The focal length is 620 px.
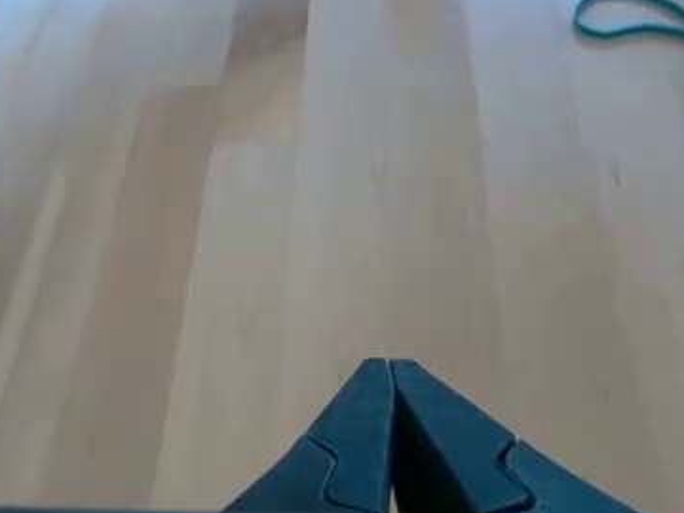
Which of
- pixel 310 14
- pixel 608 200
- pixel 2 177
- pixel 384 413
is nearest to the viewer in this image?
pixel 384 413

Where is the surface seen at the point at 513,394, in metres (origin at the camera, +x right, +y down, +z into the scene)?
(0.066, 0.054, 0.239)

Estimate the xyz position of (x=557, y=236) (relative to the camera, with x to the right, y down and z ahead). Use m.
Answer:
(0.094, -0.008, 0.274)

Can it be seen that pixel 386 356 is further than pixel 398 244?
No

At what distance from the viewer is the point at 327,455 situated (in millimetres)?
69

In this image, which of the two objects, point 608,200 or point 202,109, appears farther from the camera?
point 202,109

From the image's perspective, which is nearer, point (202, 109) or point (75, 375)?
point (75, 375)

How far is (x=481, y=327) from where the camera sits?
25.6 centimetres

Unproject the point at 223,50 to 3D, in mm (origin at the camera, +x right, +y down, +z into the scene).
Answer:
(-73, -125, 374)

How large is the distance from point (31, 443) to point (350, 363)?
0.462ft

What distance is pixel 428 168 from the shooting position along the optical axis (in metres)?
0.304

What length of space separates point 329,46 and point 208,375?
20.7cm

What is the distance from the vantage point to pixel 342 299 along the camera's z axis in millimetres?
272

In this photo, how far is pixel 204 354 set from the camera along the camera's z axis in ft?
0.871

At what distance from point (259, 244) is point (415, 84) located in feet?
0.407

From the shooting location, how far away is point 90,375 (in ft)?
0.875

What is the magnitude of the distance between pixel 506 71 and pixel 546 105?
3.2cm

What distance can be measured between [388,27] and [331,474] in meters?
0.338

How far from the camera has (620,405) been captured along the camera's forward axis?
0.761 ft

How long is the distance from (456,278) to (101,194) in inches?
7.52

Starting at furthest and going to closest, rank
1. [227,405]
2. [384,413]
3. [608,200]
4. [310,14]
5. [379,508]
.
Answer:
[310,14] → [608,200] → [227,405] → [384,413] → [379,508]

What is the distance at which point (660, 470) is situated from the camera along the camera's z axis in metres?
0.218

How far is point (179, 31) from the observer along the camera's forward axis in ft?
1.282
